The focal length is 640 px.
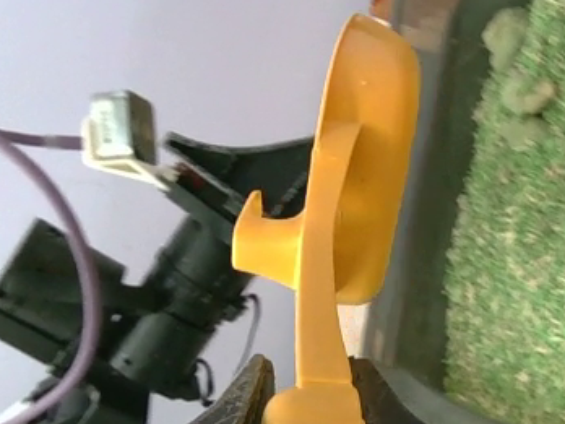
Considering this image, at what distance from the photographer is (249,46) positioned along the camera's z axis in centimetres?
84.2

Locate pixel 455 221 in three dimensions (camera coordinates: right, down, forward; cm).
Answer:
(11.4, 0.6, 41.3)

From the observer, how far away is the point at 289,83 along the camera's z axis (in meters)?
0.851

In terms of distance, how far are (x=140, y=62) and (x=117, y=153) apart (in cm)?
45.6

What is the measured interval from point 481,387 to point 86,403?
23.6 cm

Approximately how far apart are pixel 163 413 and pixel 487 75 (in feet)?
1.795

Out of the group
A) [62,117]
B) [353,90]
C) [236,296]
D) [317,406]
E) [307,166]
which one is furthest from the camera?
[62,117]

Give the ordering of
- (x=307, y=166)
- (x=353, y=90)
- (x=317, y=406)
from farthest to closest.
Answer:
(x=307, y=166)
(x=353, y=90)
(x=317, y=406)

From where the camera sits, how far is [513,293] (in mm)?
343

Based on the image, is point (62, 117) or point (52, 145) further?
point (62, 117)

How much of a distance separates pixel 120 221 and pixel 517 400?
1.892ft

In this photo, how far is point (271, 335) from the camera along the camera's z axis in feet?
2.709

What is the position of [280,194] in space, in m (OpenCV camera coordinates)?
(-0.001, -0.009, 0.361)

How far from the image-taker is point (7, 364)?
754mm

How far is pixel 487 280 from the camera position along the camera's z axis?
0.374m

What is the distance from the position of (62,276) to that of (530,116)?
27.7 cm

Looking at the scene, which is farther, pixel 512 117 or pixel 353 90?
pixel 512 117

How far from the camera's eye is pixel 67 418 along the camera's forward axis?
0.383m

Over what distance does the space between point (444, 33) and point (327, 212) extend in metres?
0.291

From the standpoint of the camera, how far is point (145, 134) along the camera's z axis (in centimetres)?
40.5

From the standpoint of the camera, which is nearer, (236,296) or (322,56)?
(236,296)

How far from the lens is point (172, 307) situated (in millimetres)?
382

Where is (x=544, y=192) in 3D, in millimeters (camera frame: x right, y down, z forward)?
(141, -11, 334)
